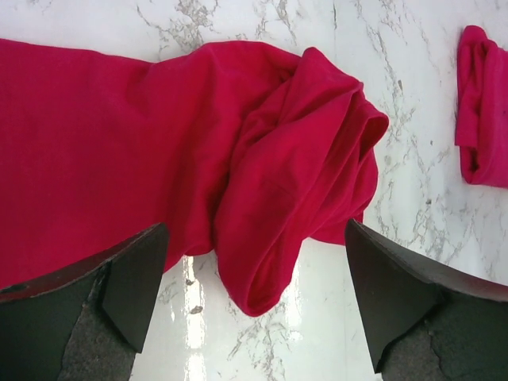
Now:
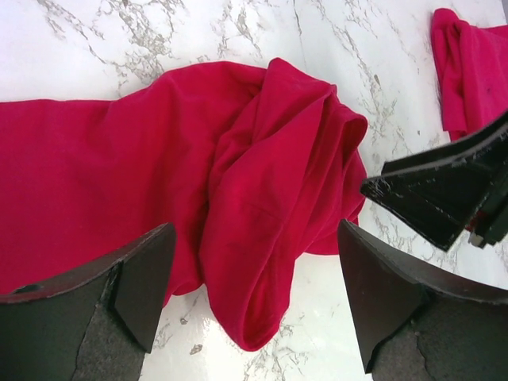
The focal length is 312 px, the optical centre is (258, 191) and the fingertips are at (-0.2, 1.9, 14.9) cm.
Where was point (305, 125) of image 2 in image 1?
[331, 116]
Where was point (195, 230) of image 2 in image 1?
[214, 198]
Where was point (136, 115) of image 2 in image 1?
[174, 80]
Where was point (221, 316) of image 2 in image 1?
[228, 280]
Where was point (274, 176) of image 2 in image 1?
[296, 158]
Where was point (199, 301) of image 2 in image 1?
[206, 266]
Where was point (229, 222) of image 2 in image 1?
[248, 195]
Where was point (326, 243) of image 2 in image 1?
[330, 232]
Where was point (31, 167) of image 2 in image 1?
[72, 113]
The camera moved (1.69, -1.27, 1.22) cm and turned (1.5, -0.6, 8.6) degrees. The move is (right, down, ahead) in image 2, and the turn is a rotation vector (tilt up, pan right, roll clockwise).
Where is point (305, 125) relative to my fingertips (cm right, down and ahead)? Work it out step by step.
Match in image 1: (331, 116)
Lens distortion: small
Corrected for the turn = (331, 116) rotated by (-1.5, 0.6, -8.6) degrees = (323, 114)
Disparity in x = 323 - 305 = 18 px
Pixels from centre = 323 - 258 = 65 px
Depth = (focal length * move right - pixels from centre * move ahead) / disparity = (312 * 1.69 - 65 * 1.22) / 18 = (527.28 - 79.3) / 18 = 447.98 / 18 = 24.9 cm
Right of the camera = (x - centre x) * depth / focal length = (305 - 258) * 24.9 / 312 = 3.8 cm
Down from the camera = (y - centre y) * depth / focal length = (125 - 191) * 24.9 / 312 = -5.3 cm
From the fingertips = (right, down, depth) - fingertips = (3.8, -5.3, 24.9) - (-0.2, 1.9, 14.9) = (4.0, -7.2, 10.0) cm
Between the fingers? no
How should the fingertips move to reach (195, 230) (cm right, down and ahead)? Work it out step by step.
Match in image 1: (214, 198)
Lens distortion: small
Corrected for the turn = (214, 198) rotated by (-1.5, 0.6, -8.6) degrees = (219, 212)
Disparity in x = 219 - 195 = 24 px
Pixels from centre = 219 - 258 = -39 px
Depth = (focal length * move right - pixels from centre * move ahead) / disparity = (312 * 1.69 - (-39) * 1.22) / 24 = (527.28 - (-47.58)) / 24 = 574.86 / 24 = 24.0 cm
Right of the camera = (x - centre x) * depth / focal length = (195 - 258) * 24.0 / 312 = -4.8 cm
Down from the camera = (y - centre y) * depth / focal length = (230 - 191) * 24.0 / 312 = 3.0 cm
From the fingertips = (right, down, depth) - fingertips = (-4.8, 3.0, 24.0) - (-0.2, 1.9, 14.9) = (-4.6, 1.1, 9.1) cm
Between the fingers? no
